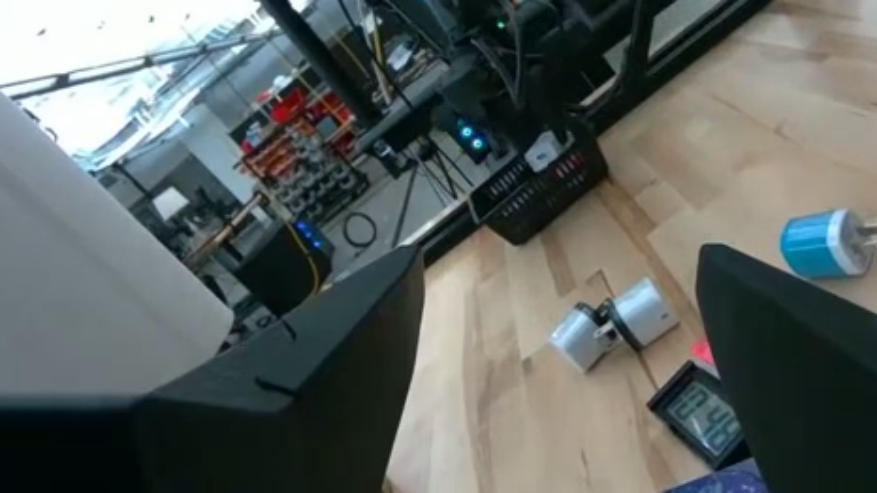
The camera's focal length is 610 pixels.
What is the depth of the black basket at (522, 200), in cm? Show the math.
True size ≈ 13.7 cm
Edge pixels: (490, 225), (594, 138)
Size in pixels = √((594 - 490)² + (225 - 138)²) = 136 px
Distance = focal length × true size / size in pixels = 610 × 13.7 / 136 = 61.4 cm
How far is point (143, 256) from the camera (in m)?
0.36
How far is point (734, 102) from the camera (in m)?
0.57
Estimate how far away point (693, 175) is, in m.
0.52
